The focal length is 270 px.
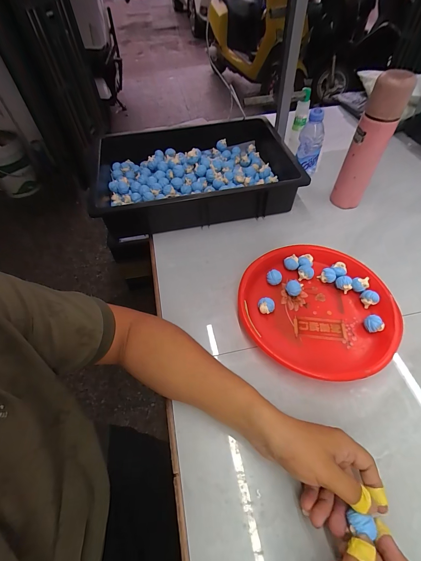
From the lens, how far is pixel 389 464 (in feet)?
1.134

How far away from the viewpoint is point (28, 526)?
0.260 metres

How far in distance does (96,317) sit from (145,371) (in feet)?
0.323

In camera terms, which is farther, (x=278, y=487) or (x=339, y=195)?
(x=339, y=195)

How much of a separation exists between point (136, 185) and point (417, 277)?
2.028ft

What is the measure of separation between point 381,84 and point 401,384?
0.486m

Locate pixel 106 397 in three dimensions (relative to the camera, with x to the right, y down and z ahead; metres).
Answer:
(-0.423, 0.475, 1.099)

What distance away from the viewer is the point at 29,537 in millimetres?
257

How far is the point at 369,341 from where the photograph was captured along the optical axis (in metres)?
0.440

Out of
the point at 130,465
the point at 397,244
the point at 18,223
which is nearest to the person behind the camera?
the point at 130,465

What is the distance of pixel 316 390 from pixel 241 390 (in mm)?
138

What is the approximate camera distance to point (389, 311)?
0.442m

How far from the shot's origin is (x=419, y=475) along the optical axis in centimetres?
33.8

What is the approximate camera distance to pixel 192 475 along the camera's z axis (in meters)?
0.346

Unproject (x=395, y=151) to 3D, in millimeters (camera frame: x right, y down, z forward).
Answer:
(546, -381, 800)

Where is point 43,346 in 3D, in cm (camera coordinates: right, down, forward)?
(-18.5, 7.4, 29.9)

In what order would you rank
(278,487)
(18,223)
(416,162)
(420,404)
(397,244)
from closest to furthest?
(278,487) → (420,404) → (397,244) → (416,162) → (18,223)

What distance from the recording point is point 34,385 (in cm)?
30.0

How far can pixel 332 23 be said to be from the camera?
2.058m

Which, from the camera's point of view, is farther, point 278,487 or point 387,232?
point 387,232

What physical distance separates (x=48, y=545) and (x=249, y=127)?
2.790 feet

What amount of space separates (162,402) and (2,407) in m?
0.893

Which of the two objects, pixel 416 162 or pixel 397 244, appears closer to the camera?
pixel 397 244
